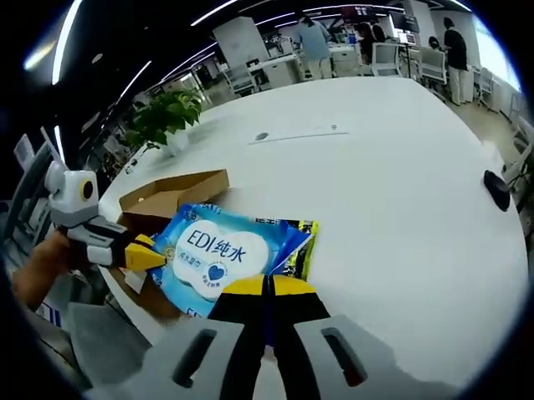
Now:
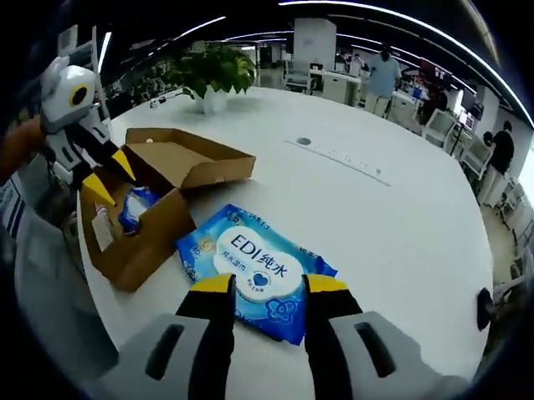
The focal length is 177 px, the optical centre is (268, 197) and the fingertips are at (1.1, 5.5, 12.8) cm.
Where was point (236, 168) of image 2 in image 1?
[215, 184]
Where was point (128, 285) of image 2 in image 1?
[171, 310]
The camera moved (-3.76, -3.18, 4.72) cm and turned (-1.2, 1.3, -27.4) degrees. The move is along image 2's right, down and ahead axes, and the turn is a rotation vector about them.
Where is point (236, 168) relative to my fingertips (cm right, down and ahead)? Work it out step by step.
In image 1: (215, 184)
Lens distortion: too large to triangulate
Estimated depth ≈ 27.3 cm
Right of the camera ≈ -5.1 cm
Down from the camera ≈ -4.6 cm
From the fingertips = (right, down, depth) - fingertips = (-5.1, -4.6, 27.3) - (1.1, 5.5, 12.8) = (-6.2, -10.1, 14.5) cm
Between the fingers? no
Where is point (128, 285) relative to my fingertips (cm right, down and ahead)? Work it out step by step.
In image 1: (171, 310)
Lens distortion: too large to triangulate
Estimated depth ≈ 16.3 cm
Right of the camera ≈ -19.4 cm
Down from the camera ≈ 12.2 cm
From the fingertips = (right, down, depth) - fingertips = (-19.4, 12.2, 16.3) - (1.1, 5.5, 12.8) = (-20.5, 6.7, 3.5) cm
Between the fingers? no
